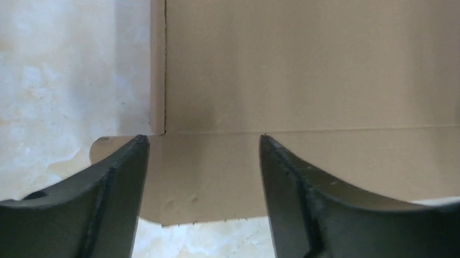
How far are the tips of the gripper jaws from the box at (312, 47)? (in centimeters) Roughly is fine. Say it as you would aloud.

Eleven centimetres

